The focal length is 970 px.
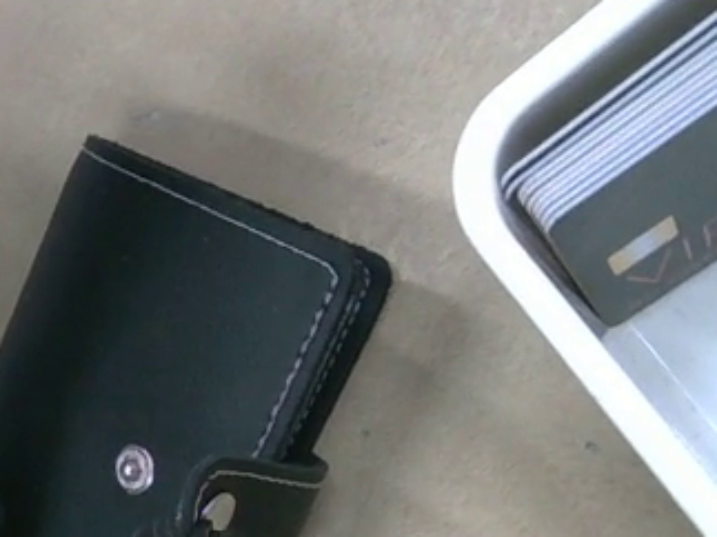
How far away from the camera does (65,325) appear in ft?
0.594

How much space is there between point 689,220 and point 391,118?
6.7 centimetres

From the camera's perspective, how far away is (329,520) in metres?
0.192

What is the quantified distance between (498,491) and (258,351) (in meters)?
0.055

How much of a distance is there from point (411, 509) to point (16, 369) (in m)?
0.083

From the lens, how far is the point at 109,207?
0.590 ft

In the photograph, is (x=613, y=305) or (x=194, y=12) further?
(x=194, y=12)

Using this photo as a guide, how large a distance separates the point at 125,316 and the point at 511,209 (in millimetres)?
77

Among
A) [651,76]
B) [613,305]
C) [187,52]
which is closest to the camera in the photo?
[651,76]

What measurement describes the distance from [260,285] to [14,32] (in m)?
0.113

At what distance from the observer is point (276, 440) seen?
16.1 cm

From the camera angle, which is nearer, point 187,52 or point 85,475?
point 85,475

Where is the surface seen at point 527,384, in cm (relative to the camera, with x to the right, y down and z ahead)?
(3.0, 2.2, 18.5)

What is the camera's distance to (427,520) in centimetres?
18.7

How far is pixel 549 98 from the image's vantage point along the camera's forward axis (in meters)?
0.131

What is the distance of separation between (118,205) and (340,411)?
6.0cm

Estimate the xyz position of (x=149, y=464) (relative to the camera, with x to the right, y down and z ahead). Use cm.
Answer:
(-3.8, 3.6, 17.0)

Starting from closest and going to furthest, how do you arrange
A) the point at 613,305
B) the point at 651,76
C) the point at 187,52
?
1. the point at 651,76
2. the point at 613,305
3. the point at 187,52

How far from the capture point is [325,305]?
0.160 meters

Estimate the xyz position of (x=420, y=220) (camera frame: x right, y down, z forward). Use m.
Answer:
(0.011, -0.009, 0.195)

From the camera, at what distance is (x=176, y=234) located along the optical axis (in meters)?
0.173

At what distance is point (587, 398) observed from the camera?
0.597 ft

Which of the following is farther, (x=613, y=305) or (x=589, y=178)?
(x=613, y=305)
